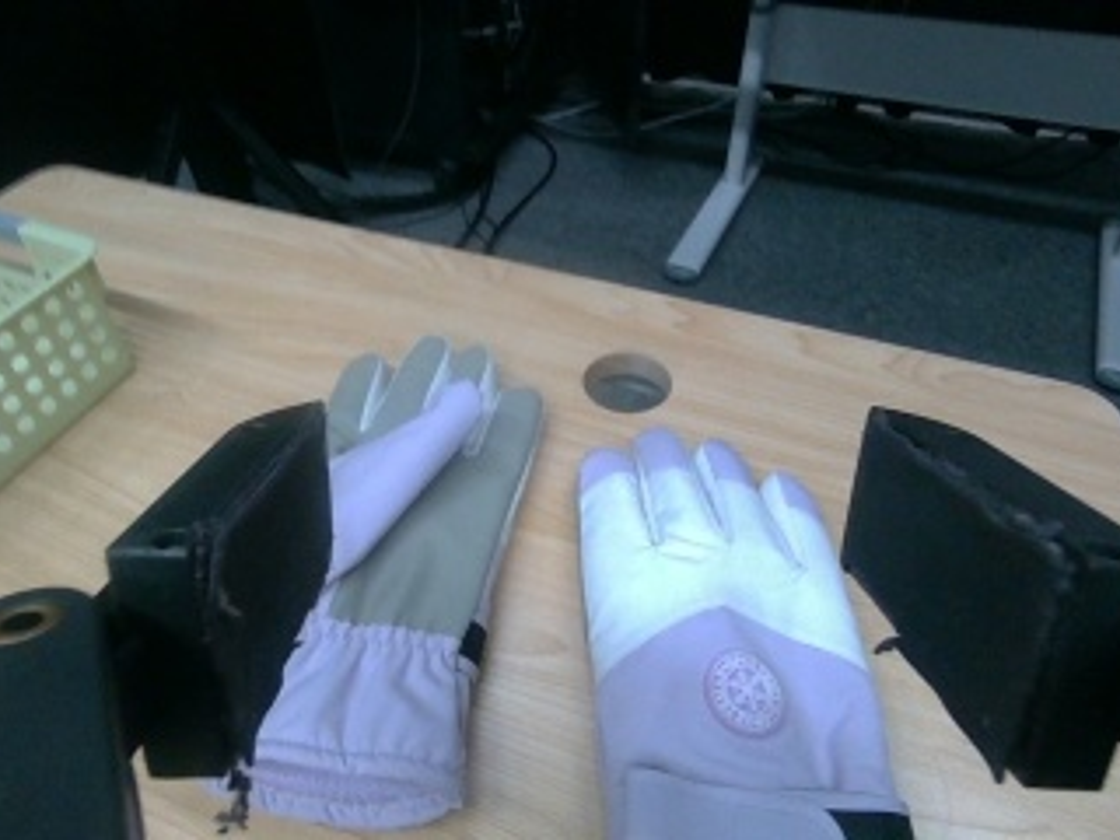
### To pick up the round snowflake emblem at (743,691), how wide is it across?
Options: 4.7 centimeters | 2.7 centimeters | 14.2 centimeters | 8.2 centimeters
2.7 centimeters

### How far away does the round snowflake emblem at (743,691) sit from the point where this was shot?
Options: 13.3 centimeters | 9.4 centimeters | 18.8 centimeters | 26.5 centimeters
26.5 centimeters

